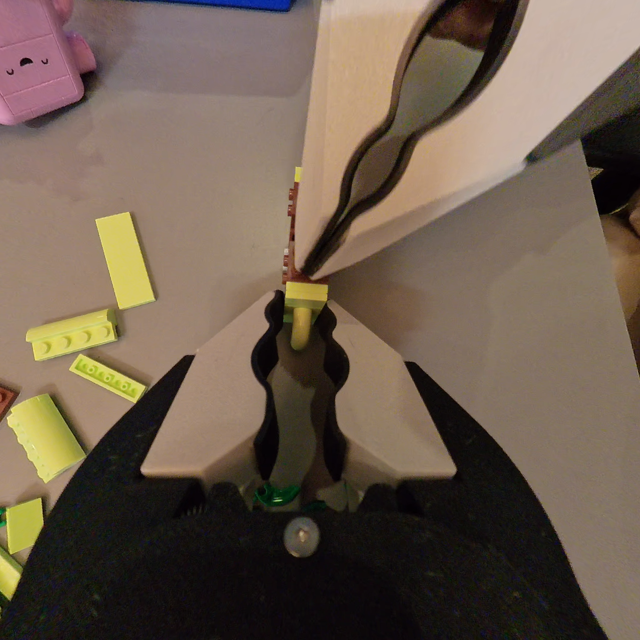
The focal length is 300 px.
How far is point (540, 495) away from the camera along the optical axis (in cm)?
15.2

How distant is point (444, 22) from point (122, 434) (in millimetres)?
167

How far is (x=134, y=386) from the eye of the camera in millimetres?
129

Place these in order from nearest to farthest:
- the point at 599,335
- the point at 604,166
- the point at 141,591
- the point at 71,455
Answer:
the point at 141,591, the point at 71,455, the point at 599,335, the point at 604,166

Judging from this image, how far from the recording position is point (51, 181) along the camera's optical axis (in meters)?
0.149

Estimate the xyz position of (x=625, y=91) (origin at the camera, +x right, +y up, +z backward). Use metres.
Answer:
(0.062, 0.047, -0.067)

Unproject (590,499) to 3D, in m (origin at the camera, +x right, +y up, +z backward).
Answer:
(0.136, -0.092, -0.156)

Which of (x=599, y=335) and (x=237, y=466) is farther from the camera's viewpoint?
(x=599, y=335)

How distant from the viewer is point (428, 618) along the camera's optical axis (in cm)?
4.1

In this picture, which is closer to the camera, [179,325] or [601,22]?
[601,22]

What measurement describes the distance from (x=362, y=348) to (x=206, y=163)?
0.138 metres

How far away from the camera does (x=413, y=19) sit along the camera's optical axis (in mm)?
67

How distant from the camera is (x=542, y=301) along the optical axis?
0.593 ft

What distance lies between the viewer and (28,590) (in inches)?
1.70

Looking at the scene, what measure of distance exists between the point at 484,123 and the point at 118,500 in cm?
11.2

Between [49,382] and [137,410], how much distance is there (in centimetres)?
9.0

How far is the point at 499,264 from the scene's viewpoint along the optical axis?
182mm

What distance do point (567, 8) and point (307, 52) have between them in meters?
0.182

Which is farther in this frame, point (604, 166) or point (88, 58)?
point (604, 166)

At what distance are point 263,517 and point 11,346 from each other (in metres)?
0.150

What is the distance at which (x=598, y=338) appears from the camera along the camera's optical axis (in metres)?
0.181

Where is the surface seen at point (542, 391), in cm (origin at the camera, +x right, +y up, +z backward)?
(11.8, -3.9, -16.7)

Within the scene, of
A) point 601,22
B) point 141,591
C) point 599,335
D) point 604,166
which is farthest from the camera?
point 604,166
